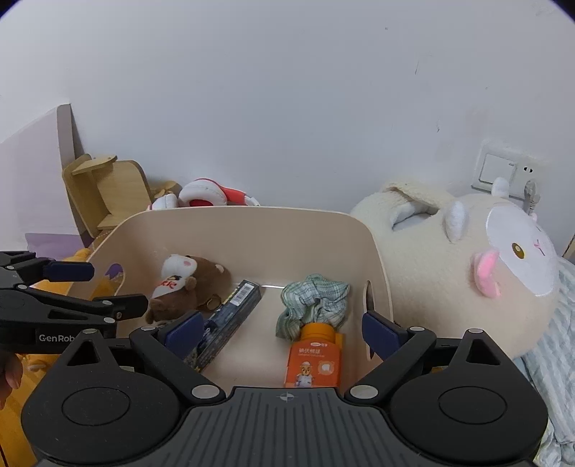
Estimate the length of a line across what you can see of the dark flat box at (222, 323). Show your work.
Real span: about 3.4 cm
Endpoints: (211, 315), (234, 333)
Apparent span = sqrt((234 - 211)^2 + (333 - 315)^2) = 29 px
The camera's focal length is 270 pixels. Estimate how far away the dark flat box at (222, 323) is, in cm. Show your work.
Depth = focal length * real span / apparent span = 270 * 3.4 / 29 = 31.7 cm
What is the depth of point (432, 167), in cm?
37.7
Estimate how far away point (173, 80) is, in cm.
33.9
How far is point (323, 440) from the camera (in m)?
0.043
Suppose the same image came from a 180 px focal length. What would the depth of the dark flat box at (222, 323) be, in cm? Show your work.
Depth = focal length * real span / apparent span = 180 * 3.4 / 29 = 21.1 cm
